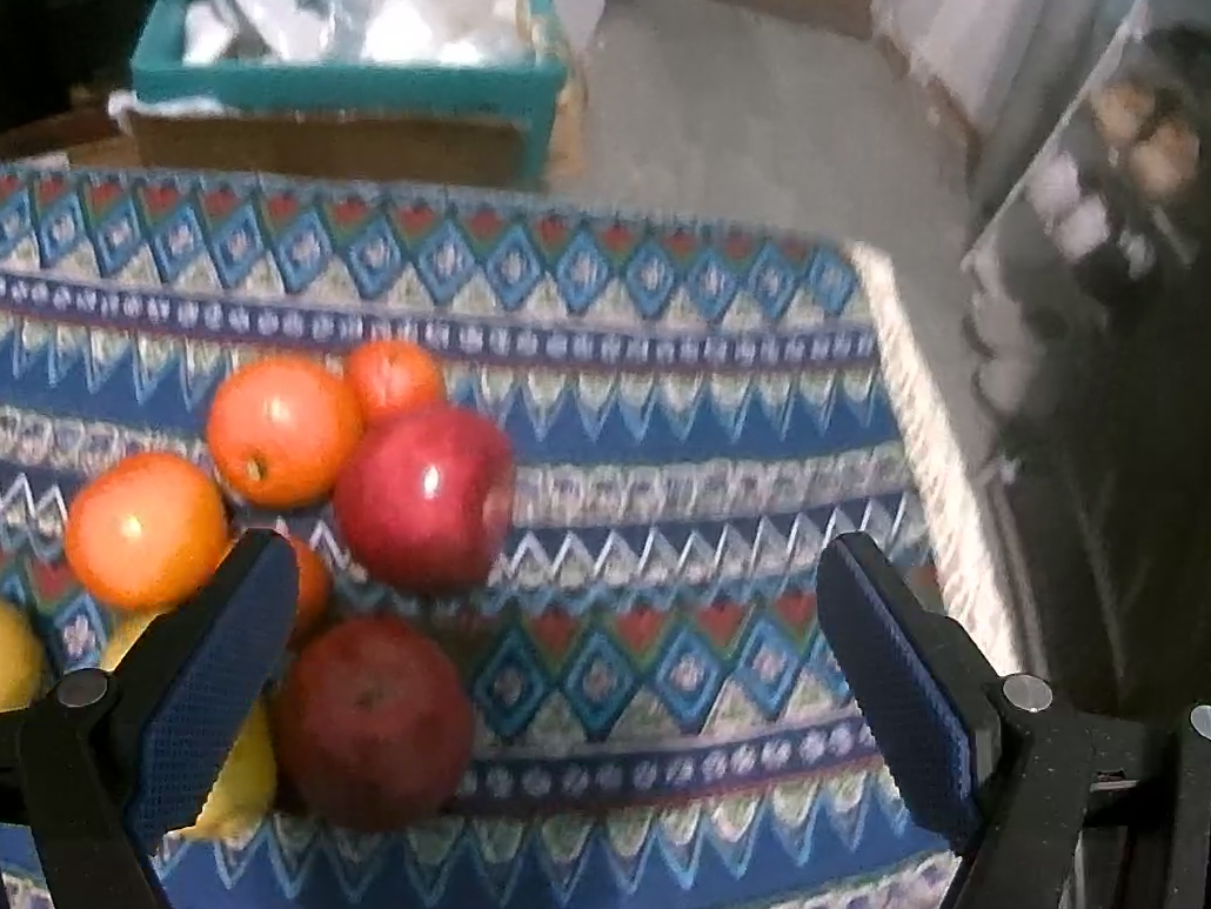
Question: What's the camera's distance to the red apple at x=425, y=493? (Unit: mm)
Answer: That's 238 mm.

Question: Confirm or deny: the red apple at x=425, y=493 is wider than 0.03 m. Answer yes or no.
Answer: yes

